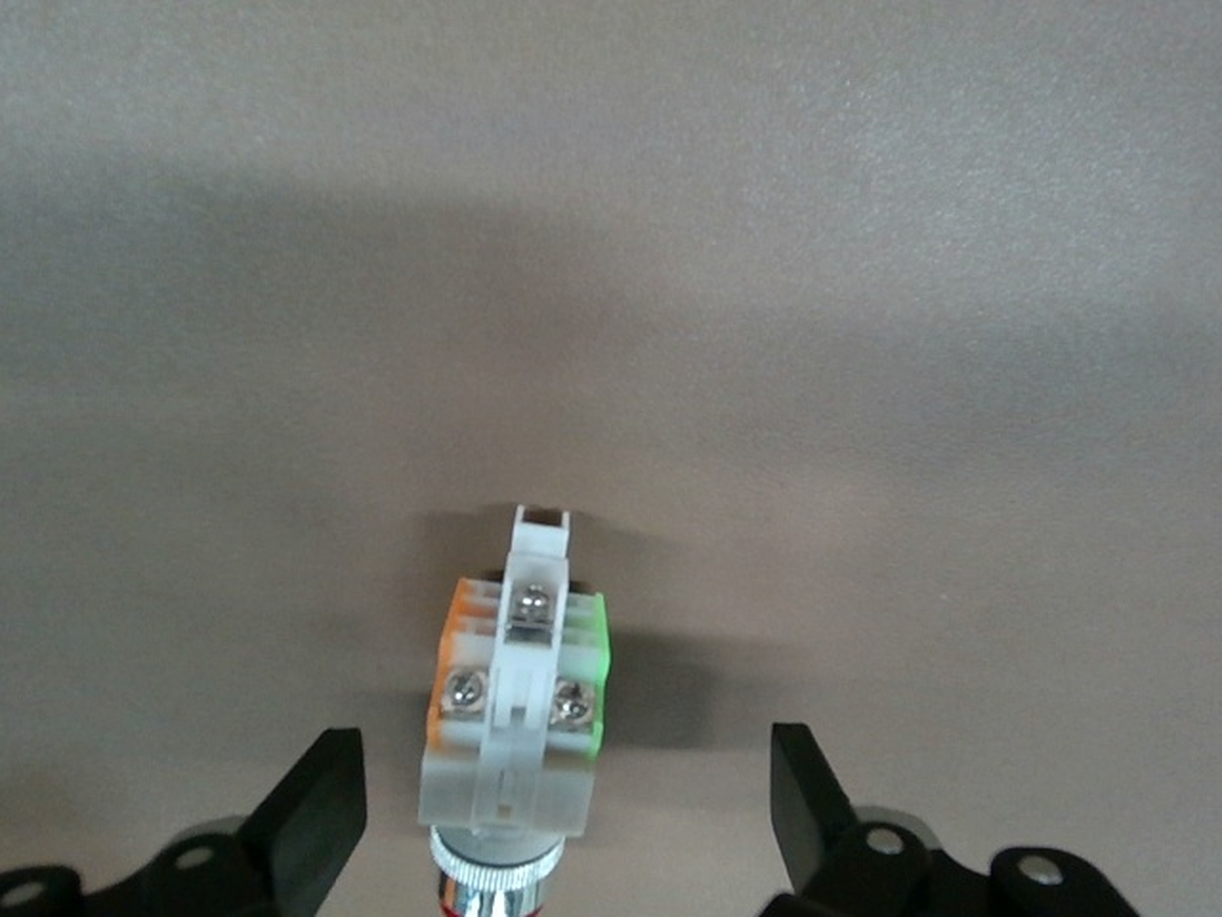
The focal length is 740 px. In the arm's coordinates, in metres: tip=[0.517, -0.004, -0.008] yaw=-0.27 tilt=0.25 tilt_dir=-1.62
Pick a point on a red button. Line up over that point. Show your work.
Red button: pixel (516, 696)
Spot straight below the gripper: (570, 746)
Offset right in the picture ~ -0.007 m
Offset up in the picture ~ 0.037 m
Picture right, in the arm's axes = (cos(yaw), sin(yaw)) = (cos(-0.27), sin(-0.27)) = (0.964, -0.267)
Picture up, in the arm's axes = (-sin(yaw), cos(yaw)) = (0.267, 0.964)
Move = offset right * picture right + offset up * picture up = -0.007 * (0.964, -0.267) + 0.037 * (0.267, 0.964) = (0.003, 0.038) m
New position = tip + move = (0.517, -0.004) + (0.003, 0.038) = (0.520, 0.034) m
Length of the move = sqrt(0.003**2 + 0.038**2) = 0.038 m
Lined up to begin with (within 0.02 m)? 0.038 >= 0.02, so no
